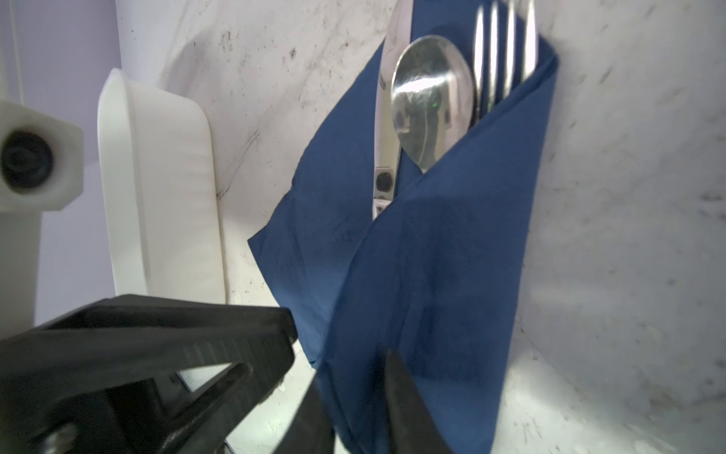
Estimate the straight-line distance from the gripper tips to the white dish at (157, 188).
approx 220 mm
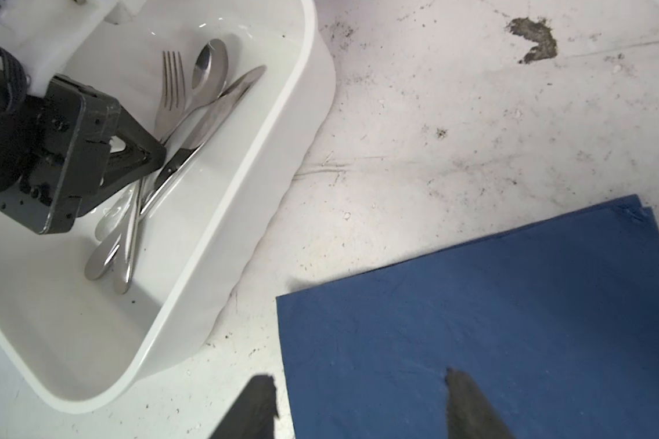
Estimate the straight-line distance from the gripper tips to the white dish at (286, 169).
approx 150 mm
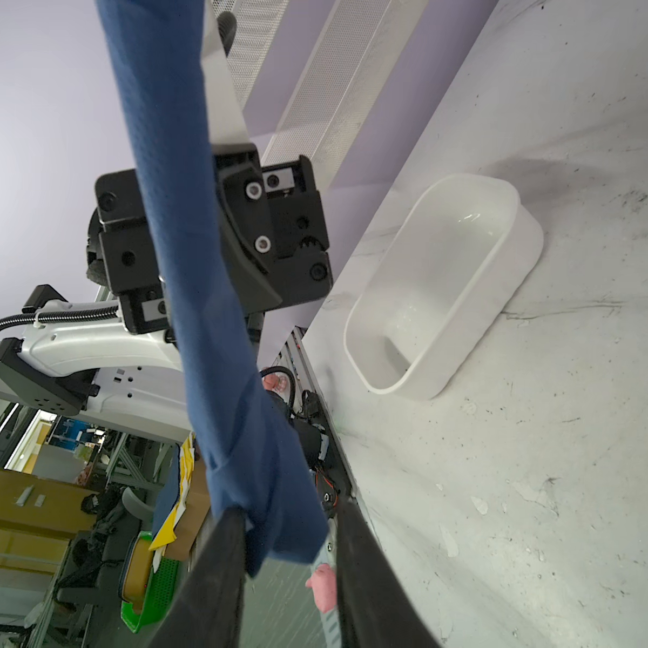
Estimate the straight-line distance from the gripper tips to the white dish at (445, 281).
approx 428 mm
